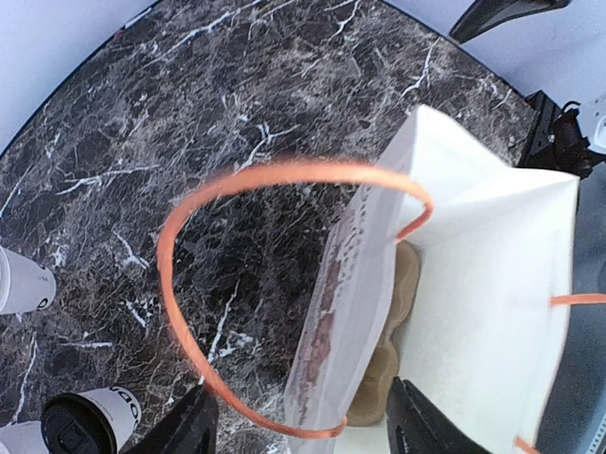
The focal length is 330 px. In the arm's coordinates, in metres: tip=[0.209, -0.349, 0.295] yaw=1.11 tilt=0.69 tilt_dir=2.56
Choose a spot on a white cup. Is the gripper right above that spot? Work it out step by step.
White cup: pixel (28, 286)
Spot straight below the gripper: (278, 339)
Gap right in the image ≈ -0.299 m
Gap up in the image ≈ 0.044 m
Image right, in the arm's axes = (cos(yaw), sin(yaw)) = (cos(1.11), sin(1.11)) = (0.445, 0.896)
Image up, in the arm's axes = (-sin(yaw), cos(yaw)) = (-0.896, 0.445)
Move = gap right × image right + gap up × image up = -0.299 × (0.445, 0.896) + 0.044 × (-0.896, 0.445) = (-0.172, -0.248) m
Goal = tip + move = (0.209, -0.349) + (-0.172, -0.248) = (0.037, -0.597) m
Length of the move = √((-0.172)² + (-0.248)²) = 0.302 m
Lined up (within 0.02 m)? 0.302 ≥ 0.02, so no
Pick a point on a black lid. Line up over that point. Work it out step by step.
Black lid: pixel (77, 427)
Spot straight below the gripper: (278, 339)
Gap right in the image ≈ -0.192 m
Gap up in the image ≈ -0.090 m
Image right, in the arm's axes = (cos(yaw), sin(yaw)) = (cos(1.11), sin(1.11)) = (0.445, 0.896)
Image up, in the arm's axes = (-sin(yaw), cos(yaw)) = (-0.896, 0.445)
Move = gap right × image right + gap up × image up = -0.192 × (0.445, 0.896) + (-0.090) × (-0.896, 0.445) = (-0.005, -0.212) m
Goal = tip + move = (0.209, -0.349) + (-0.005, -0.212) = (0.204, -0.561) m
Length of the move = √((-0.005)² + (-0.212)²) = 0.212 m
Already lined up (within 0.02 m)? 0.212 ≥ 0.02, so no
